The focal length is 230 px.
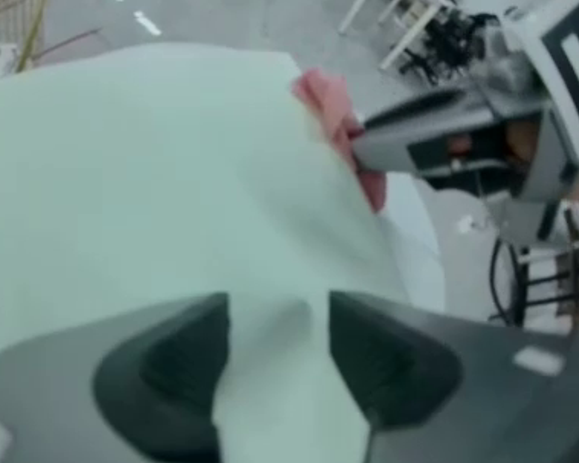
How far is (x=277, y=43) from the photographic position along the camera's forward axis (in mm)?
1184

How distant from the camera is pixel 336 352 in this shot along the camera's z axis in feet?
0.317

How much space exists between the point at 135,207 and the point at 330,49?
191.3 cm

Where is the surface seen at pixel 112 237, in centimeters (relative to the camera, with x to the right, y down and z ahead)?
(-8.5, 0.6, 9.5)

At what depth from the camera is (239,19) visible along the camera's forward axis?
1.110 m

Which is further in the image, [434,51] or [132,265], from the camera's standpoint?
[434,51]

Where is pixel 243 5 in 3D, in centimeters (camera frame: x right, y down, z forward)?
(-32.4, -164.3, 116.1)

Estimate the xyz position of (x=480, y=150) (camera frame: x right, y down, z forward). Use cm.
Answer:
(10.6, -3.9, 10.2)

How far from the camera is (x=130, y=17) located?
79.1 centimetres

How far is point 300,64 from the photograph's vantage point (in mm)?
1208

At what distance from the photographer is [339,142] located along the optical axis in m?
0.153

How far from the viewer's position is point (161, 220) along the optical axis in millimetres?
104

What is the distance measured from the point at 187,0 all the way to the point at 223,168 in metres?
1.837

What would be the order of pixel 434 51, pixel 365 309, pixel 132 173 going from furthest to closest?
pixel 434 51 > pixel 132 173 > pixel 365 309

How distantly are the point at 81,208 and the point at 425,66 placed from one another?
276.2cm

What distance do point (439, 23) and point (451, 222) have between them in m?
1.977

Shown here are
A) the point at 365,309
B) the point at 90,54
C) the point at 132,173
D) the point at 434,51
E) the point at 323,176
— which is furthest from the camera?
the point at 434,51

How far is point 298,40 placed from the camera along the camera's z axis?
50.19 inches

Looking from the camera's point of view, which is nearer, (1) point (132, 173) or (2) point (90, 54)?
(1) point (132, 173)

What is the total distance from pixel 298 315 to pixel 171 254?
7.0cm

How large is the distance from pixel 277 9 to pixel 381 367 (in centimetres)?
215.5

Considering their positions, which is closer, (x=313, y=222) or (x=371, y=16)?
(x=313, y=222)

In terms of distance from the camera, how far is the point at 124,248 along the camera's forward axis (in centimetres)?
9.7
